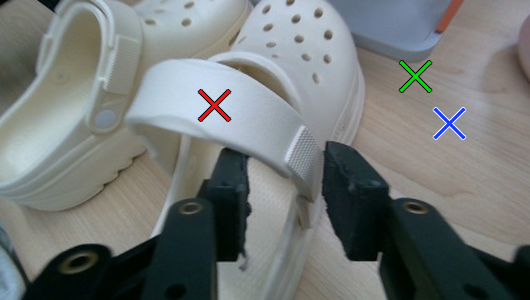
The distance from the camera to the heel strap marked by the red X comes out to 9 centimeters.
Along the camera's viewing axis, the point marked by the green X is 23 centimeters out.
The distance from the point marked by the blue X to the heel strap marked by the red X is 20 centimeters.
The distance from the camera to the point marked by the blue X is 21 centimeters.
